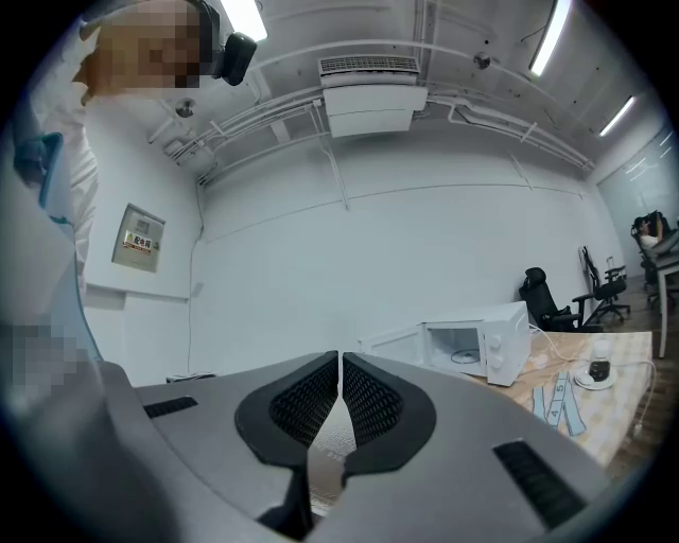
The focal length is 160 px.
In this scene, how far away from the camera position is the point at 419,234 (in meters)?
1.304

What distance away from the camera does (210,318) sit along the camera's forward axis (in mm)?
1337

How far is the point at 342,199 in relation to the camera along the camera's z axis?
1.437 meters

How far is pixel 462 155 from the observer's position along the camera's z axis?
1462mm

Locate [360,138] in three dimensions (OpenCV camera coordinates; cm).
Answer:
(23.7, -160.6, 161.3)

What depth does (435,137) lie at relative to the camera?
1556 mm

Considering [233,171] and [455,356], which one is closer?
[455,356]

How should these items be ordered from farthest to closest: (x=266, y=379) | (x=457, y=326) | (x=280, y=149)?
(x=280, y=149) → (x=457, y=326) → (x=266, y=379)

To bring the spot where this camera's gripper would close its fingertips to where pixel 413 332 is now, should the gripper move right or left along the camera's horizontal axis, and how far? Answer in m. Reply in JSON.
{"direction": "right", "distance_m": 0.365}

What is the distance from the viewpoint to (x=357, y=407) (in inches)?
3.20

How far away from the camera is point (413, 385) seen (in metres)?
0.061

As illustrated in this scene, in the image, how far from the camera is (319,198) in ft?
4.794

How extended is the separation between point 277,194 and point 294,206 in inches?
10.75

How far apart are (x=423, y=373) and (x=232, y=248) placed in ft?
5.982

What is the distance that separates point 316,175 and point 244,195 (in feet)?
2.810

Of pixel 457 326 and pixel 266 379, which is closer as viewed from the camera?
pixel 266 379

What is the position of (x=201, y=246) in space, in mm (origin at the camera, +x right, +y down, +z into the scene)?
(-1595, -280, 1489)

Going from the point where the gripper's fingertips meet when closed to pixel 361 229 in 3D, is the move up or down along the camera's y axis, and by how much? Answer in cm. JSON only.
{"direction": "up", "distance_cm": 41.2}

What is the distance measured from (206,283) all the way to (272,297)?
84.6 cm

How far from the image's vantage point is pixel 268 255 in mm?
1403

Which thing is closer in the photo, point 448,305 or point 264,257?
point 448,305

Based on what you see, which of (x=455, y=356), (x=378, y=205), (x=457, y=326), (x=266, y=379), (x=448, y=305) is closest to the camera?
(x=266, y=379)

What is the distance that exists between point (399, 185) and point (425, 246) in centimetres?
67.2

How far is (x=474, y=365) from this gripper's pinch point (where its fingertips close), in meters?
0.771

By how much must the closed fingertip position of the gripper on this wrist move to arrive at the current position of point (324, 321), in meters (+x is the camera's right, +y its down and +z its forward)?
(-0.124, 0.354, 1.141)

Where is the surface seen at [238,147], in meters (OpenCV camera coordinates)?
(-1.273, -1.534, 1.506)

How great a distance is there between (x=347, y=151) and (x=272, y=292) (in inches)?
67.11
